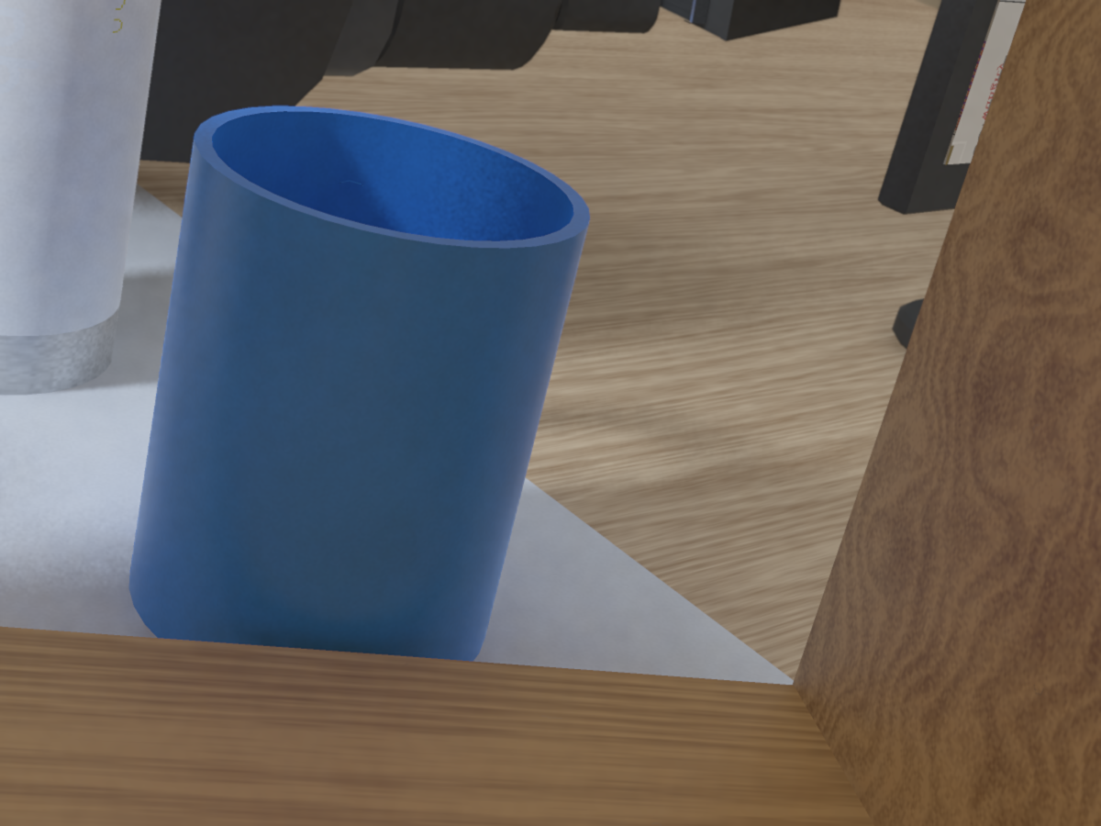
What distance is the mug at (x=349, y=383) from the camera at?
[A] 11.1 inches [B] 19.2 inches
[A]
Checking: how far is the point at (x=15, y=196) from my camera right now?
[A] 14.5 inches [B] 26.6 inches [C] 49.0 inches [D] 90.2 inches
[A]
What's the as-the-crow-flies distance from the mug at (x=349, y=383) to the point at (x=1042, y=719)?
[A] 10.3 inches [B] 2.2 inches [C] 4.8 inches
[C]
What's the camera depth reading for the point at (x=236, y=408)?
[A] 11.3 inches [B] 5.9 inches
[A]
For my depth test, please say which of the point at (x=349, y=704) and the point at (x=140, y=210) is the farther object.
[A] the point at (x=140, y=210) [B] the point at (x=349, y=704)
[A]
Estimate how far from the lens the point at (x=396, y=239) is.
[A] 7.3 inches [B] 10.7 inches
[B]
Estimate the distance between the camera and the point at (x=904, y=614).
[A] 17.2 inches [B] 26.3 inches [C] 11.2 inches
[C]
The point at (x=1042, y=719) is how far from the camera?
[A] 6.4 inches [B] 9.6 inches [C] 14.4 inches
[B]
